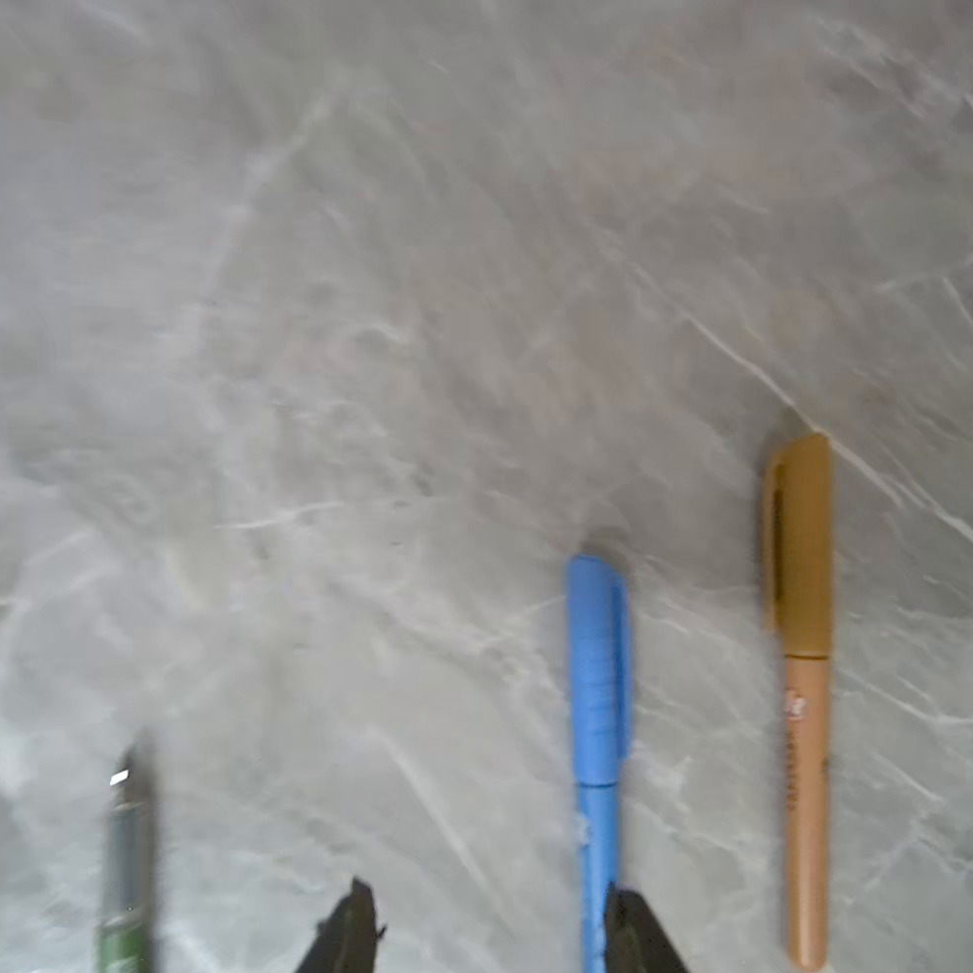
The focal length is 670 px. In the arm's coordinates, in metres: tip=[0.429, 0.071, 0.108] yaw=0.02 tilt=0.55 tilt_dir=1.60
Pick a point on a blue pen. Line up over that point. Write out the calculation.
Blue pen: at (599, 743)
Where the gripper would land: (475, 770)
Gap right in the picture ≈ 0.033 m
Gap up in the picture ≈ 0.009 m
Picture right, in the arm's axes = (cos(yaw), sin(yaw)) = (cos(0.02), sin(0.02)) = (1.000, 0.020)
Picture up, in the arm's axes = (-sin(yaw), cos(yaw)) = (-0.020, 1.000)
Move = gap right × picture right + gap up × picture up = 0.033 × (1.000, 0.020) + 0.009 × (-0.020, 1.000) = (0.033, 0.010) m
New position = tip + move = (0.429, 0.071) + (0.033, 0.010) = (0.462, 0.081) m
Length of the move = √(0.033² + 0.010²) = 0.034 m
Lined up before moving (within 0.02 m)? 0.034 ≥ 0.02, so no
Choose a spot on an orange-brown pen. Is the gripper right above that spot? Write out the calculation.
Orange-brown pen: at (803, 703)
Where the gripper would land: (475, 770)
Gap right in the picture ≈ 0.089 m
Gap up in the picture ≈ 0.018 m
Picture right, in the arm's axes = (cos(yaw), sin(yaw)) = (cos(0.02), sin(0.02)) = (1.000, 0.020)
Picture up, in the arm's axes = (-sin(yaw), cos(yaw)) = (-0.020, 1.000)
Move = gap right × picture right + gap up × picture up = 0.089 × (1.000, 0.020) + 0.018 × (-0.020, 1.000) = (0.089, 0.020) m
New position = tip + move = (0.429, 0.071) + (0.089, 0.020) = (0.518, 0.091) m
Length of the move = √(0.089² + 0.020²) = 0.091 m
Lined up (within 0.02 m)? 0.091 ≥ 0.02, so no
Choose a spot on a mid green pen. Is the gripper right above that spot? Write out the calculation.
Mid green pen: at (126, 939)
Where the gripper would land: (475, 770)
Gap right in the picture ≈ -0.094 m
Gap up in the picture ≈ -0.040 m
Picture right, in the arm's axes = (cos(yaw), sin(yaw)) = (cos(0.02), sin(0.02)) = (1.000, 0.020)
Picture up, in the arm's axes = (-sin(yaw), cos(yaw)) = (-0.020, 1.000)
Move = gap right × picture right + gap up × picture up = -0.094 × (1.000, 0.020) + (-0.040) × (-0.020, 1.000) = (-0.093, -0.042) m
New position = tip + move = (0.429, 0.071) + (-0.093, -0.042) = (0.336, 0.029) m
Length of the move = √((-0.093)² + (-0.042)²) = 0.102 m
Lined up (within 0.02 m)? 0.102 ≥ 0.02, so no
